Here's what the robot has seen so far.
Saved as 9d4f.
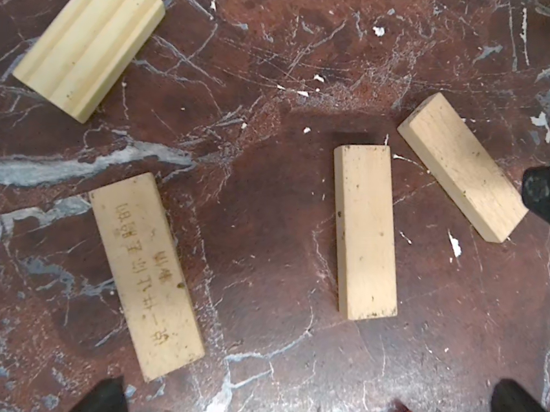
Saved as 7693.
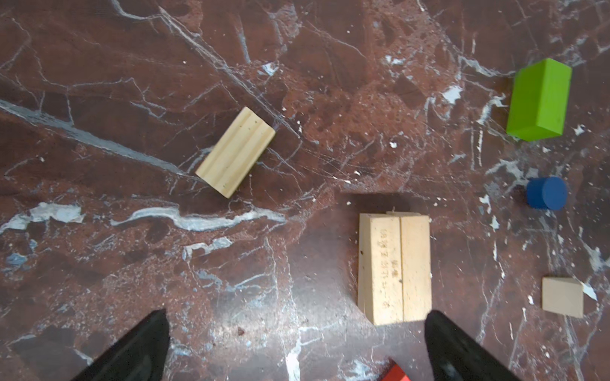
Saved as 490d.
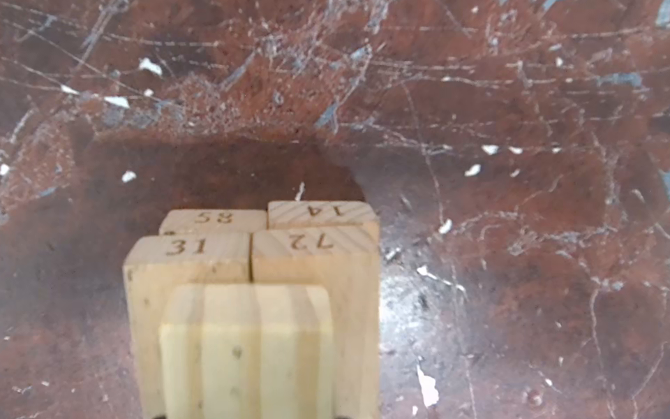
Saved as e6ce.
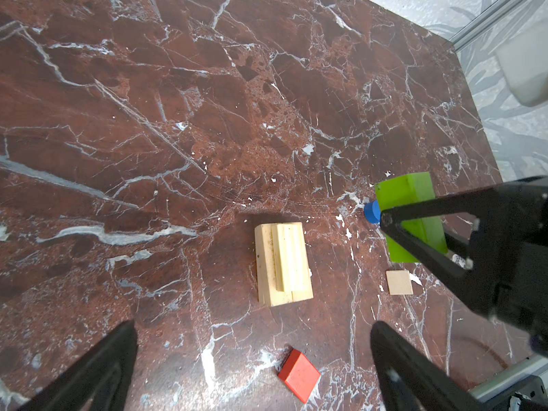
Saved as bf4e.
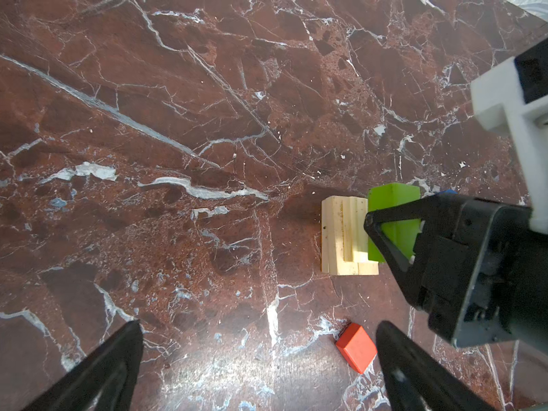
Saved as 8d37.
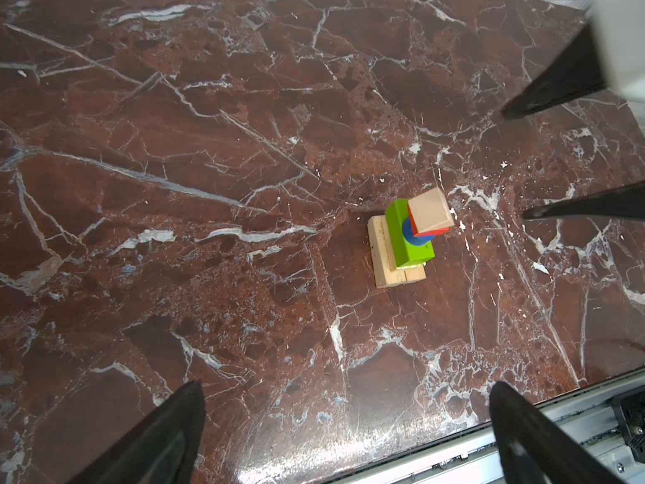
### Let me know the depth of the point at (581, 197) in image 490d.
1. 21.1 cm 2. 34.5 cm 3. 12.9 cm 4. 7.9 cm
3

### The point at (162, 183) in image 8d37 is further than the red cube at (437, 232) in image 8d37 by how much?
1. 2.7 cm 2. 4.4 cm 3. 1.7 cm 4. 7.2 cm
4

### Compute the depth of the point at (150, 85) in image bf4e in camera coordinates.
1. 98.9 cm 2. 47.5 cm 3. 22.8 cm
3

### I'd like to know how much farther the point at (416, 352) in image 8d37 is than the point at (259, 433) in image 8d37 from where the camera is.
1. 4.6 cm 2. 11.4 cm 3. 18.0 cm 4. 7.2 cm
1

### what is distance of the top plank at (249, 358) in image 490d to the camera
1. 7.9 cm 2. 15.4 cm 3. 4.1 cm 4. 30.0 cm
1

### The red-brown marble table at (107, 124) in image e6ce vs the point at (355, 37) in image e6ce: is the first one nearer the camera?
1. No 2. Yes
2

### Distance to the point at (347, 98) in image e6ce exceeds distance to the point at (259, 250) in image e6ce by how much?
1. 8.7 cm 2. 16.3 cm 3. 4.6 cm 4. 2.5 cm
2

